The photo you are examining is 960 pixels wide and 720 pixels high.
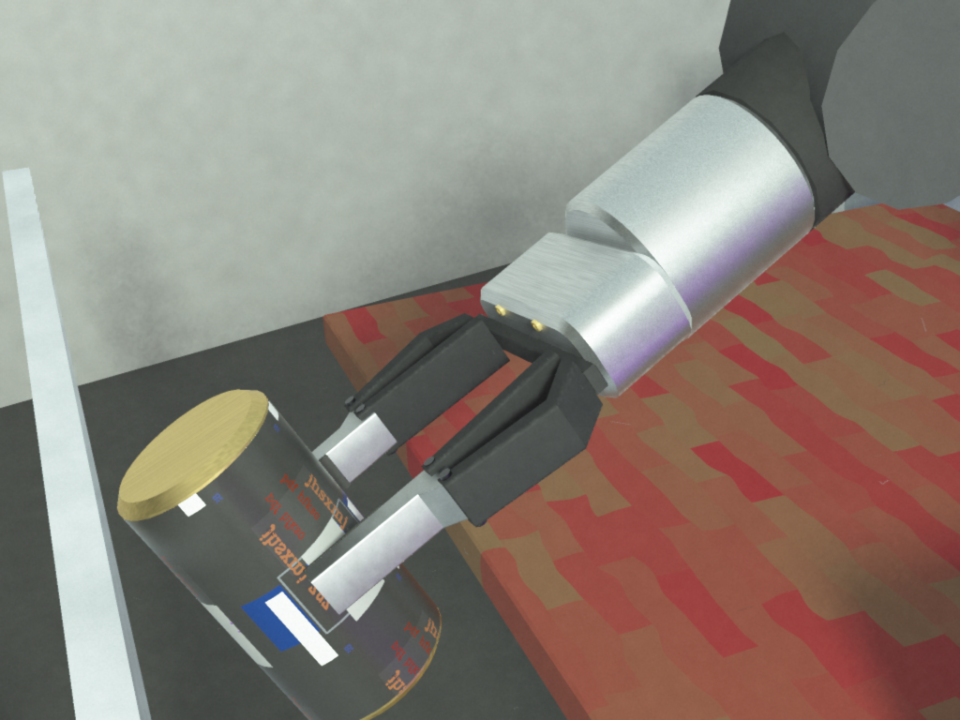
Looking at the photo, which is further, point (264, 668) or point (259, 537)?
point (264, 668)

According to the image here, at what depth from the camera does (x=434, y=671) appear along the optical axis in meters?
1.98

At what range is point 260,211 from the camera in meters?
3.01

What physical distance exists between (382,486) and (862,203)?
123.2 cm

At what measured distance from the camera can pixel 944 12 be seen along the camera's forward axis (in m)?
0.48

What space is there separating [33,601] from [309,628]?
1.91 metres

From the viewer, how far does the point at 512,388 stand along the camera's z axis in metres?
0.46

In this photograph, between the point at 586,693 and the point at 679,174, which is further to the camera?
the point at 586,693

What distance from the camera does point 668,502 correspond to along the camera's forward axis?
82.4 cm

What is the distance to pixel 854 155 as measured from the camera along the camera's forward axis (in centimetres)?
49.9

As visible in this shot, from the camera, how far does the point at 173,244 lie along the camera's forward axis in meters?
2.92

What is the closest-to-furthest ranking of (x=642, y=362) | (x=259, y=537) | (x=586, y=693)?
1. (x=259, y=537)
2. (x=642, y=362)
3. (x=586, y=693)

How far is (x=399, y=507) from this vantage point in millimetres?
446

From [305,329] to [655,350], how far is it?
8.888 feet

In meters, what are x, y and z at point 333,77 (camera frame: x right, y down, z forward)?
(-0.342, -0.659, 2.978)

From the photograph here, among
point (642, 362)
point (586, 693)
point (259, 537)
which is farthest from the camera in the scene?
point (586, 693)

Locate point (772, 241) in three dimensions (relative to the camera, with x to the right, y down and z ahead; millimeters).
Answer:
(115, -46, 500)

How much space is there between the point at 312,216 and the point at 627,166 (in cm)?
263.6

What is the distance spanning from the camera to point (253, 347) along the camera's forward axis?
3.06m

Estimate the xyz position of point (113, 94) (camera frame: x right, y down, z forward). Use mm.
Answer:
(-782, -568, 2730)

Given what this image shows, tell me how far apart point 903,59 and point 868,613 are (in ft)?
1.14

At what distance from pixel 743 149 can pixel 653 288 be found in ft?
0.23

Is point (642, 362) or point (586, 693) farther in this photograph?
point (586, 693)
